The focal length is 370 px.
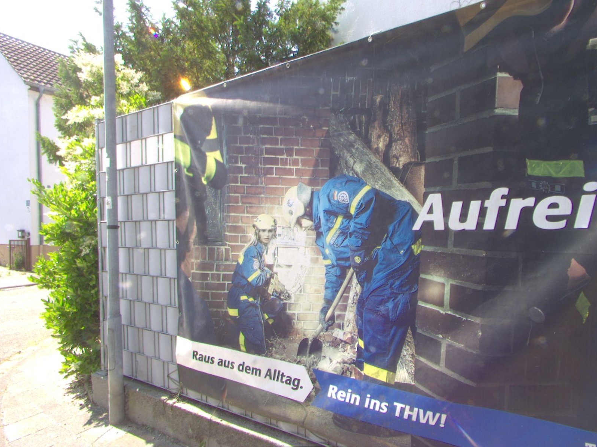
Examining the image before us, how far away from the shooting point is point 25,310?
7220 mm

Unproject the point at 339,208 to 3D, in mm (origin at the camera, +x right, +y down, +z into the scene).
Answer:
(217, -79, 1924)

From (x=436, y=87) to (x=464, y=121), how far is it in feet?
0.60

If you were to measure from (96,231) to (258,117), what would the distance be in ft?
7.37

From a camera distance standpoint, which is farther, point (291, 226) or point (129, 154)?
point (129, 154)

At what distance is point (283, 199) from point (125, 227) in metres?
1.54

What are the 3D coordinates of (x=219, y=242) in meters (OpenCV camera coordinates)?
(-0.50, 0.12, 2.36)

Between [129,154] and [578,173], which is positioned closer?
[578,173]

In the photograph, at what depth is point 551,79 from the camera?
4.36 feet

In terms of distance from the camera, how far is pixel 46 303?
307 inches

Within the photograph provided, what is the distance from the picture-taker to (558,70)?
1.31 m

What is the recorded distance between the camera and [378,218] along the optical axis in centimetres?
170

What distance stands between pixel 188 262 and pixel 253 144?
911mm

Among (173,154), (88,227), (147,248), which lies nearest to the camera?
(173,154)

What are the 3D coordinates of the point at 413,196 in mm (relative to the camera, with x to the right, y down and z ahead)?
(502, -115, 1583)

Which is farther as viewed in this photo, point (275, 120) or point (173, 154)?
point (173, 154)

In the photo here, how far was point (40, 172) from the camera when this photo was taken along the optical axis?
44.9 ft

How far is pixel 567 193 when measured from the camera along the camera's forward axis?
1.30 m

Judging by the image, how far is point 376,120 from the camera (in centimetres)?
166

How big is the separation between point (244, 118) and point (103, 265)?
73.2 inches

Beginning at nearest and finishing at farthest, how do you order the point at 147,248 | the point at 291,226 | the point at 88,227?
the point at 291,226 < the point at 147,248 < the point at 88,227

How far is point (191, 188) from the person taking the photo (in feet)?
8.07

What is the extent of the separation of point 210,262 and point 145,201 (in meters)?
0.84
